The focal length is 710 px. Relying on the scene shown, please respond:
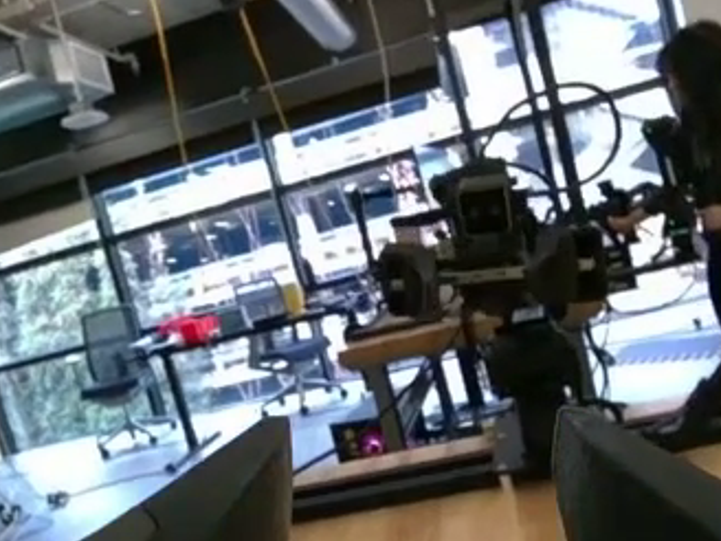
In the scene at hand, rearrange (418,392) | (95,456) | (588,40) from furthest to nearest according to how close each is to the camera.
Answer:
(95,456) → (588,40) → (418,392)

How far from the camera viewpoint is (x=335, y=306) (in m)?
4.037

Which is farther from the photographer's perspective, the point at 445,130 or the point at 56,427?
the point at 56,427

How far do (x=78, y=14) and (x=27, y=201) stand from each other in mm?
1309

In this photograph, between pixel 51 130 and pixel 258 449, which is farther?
pixel 51 130

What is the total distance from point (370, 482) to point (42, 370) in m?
4.525

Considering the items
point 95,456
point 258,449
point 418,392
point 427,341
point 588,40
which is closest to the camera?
point 258,449

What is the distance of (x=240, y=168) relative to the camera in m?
4.533

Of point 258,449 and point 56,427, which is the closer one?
point 258,449

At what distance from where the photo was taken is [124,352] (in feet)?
15.130

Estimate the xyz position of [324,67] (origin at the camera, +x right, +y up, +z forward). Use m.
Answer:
(-0.223, 1.232, 4.433)

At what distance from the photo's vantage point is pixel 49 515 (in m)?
3.838

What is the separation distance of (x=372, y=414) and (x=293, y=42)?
2.744m

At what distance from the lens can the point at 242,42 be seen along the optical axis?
14.923 ft

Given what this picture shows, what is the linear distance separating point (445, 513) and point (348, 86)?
12.847ft

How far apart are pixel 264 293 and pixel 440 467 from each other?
3.648 metres

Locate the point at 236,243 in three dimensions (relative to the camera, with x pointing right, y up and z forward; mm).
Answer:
(-785, 168, 4519)

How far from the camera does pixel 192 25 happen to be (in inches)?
181.39

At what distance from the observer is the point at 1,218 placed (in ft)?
15.936

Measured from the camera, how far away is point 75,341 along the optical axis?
4737mm

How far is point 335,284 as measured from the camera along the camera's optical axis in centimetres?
432.4

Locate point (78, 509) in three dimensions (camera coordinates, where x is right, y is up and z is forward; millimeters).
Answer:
(-1548, -1306, 3790)

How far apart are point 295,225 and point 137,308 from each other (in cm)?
120.9
